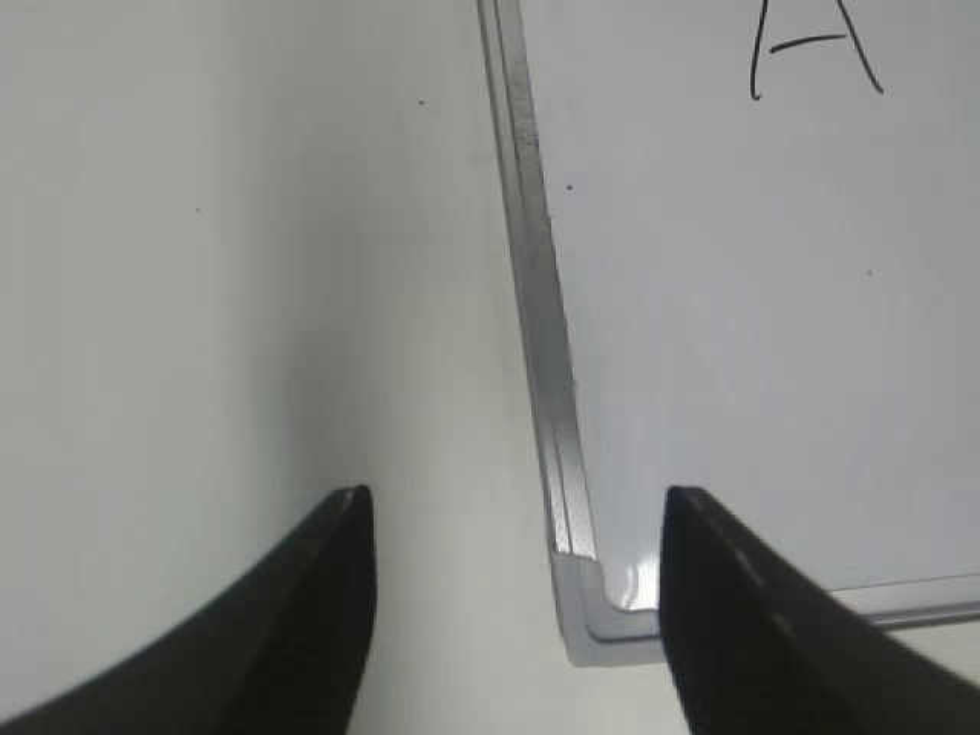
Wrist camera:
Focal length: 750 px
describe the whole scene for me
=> A whiteboard with a grey frame fills the right side of the view, resting on or against a plain pale surface. Part of a black pen mark shows at the top of the board. Two dark, blurry gripper fingers poke in from the bottom corners.
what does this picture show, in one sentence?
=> A close view of the lower left corner of a framed whiteboard on a pale surface, with two dark gripper fingers in front.
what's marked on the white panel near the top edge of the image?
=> Black strokes like a letter A
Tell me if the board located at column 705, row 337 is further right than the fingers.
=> Yep
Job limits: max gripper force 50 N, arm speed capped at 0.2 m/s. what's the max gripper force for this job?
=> The max gripper force is 50 N.
